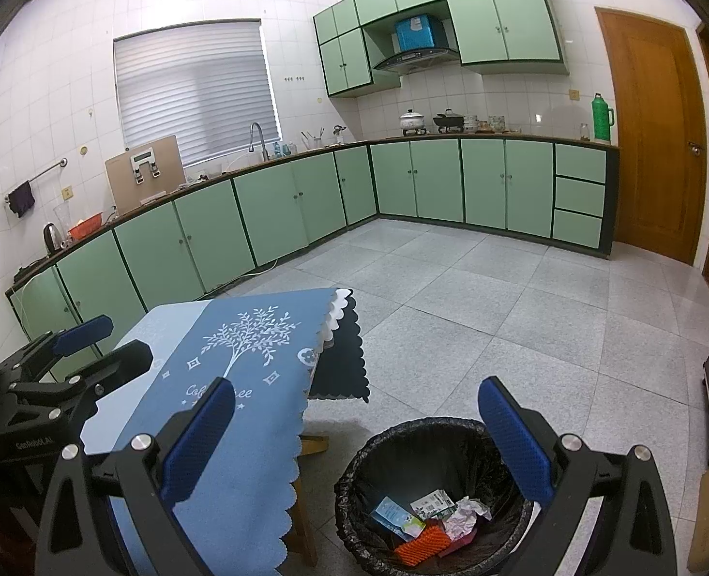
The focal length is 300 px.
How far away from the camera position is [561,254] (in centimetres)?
161.4

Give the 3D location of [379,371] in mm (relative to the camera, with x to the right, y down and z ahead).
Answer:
(94, 314, 1079)

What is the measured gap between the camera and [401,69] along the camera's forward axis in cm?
217.4

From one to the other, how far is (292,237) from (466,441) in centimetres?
198.0

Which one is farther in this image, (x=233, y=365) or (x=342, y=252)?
(x=342, y=252)

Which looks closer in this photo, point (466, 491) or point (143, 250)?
point (466, 491)

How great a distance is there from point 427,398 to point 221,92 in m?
2.656

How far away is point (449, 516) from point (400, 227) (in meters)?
2.266

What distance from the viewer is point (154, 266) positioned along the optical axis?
1.541 metres

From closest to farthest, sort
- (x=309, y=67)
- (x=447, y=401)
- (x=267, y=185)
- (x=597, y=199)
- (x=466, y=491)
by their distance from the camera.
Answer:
(x=466, y=491) < (x=447, y=401) < (x=597, y=199) < (x=267, y=185) < (x=309, y=67)

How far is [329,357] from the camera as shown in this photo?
2.478ft

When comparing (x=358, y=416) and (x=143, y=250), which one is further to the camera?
(x=143, y=250)

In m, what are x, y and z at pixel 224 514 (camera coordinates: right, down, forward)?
(-0.141, 0.241, 0.225)

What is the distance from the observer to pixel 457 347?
3.627 feet

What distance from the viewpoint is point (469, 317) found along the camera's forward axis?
1.263 m

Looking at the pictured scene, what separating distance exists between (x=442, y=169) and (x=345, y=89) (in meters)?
1.336

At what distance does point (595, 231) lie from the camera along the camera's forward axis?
1438 millimetres

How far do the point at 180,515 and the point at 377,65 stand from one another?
2.935 m

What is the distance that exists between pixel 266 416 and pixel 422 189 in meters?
2.330

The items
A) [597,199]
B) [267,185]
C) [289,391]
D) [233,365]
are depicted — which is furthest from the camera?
[267,185]

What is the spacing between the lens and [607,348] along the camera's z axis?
870mm

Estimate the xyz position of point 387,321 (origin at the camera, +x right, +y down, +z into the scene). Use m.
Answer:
(0.151, 0.154, 1.351)

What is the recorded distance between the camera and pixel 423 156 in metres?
2.179
